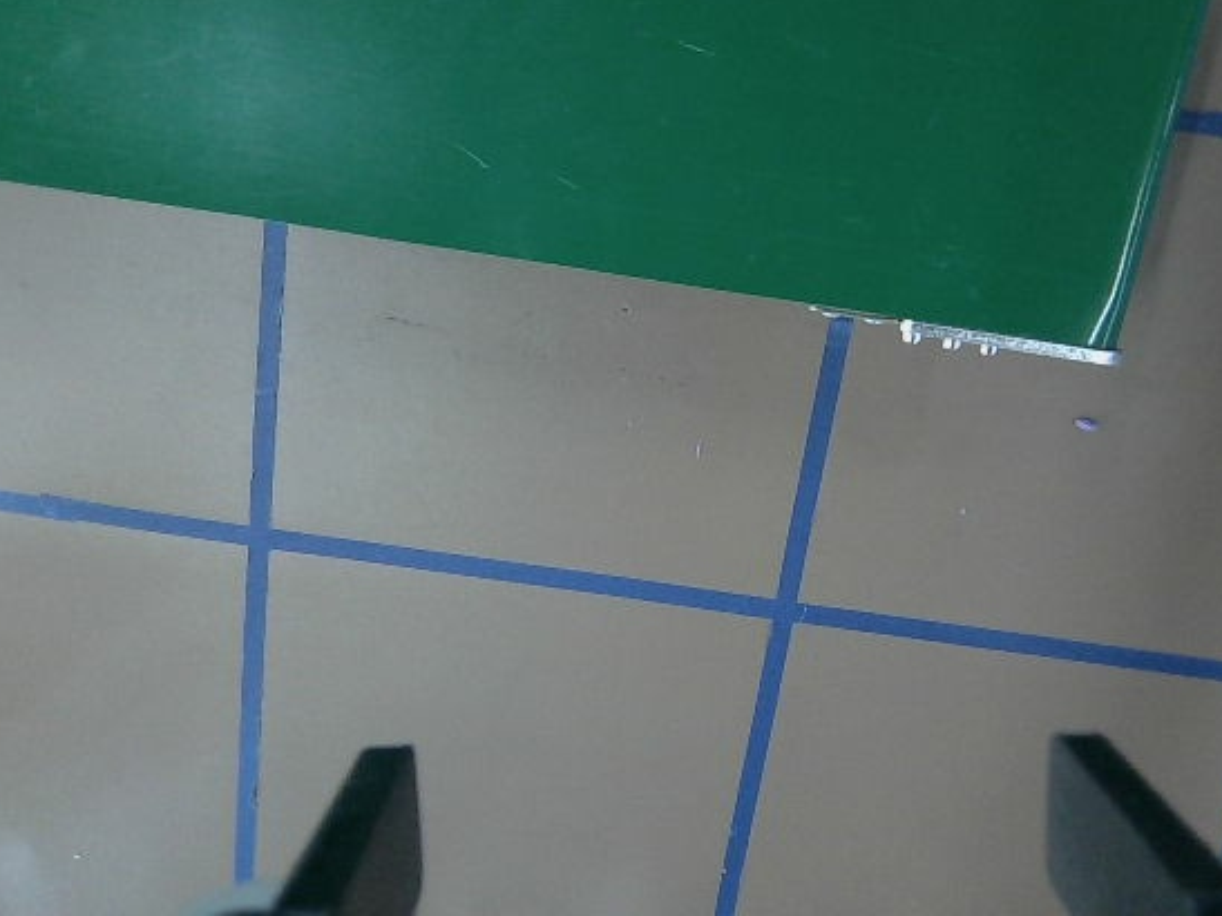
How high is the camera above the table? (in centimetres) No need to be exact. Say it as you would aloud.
Forty-three centimetres
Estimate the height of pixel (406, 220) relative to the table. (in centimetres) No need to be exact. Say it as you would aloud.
Seven centimetres
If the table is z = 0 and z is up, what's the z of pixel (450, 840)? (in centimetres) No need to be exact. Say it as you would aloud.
Zero centimetres
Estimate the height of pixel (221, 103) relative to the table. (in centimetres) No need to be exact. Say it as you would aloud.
Seven centimetres
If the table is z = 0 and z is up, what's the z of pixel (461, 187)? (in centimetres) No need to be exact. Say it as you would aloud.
Seven centimetres
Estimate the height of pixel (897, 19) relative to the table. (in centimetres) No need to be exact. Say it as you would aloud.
Six centimetres
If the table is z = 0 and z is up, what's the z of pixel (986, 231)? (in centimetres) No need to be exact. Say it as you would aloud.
Seven centimetres
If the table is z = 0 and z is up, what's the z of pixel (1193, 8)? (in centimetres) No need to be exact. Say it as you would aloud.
Seven centimetres
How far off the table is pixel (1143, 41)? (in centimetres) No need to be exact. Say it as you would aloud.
Seven centimetres
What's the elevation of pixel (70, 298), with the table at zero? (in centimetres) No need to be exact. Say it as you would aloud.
Zero centimetres
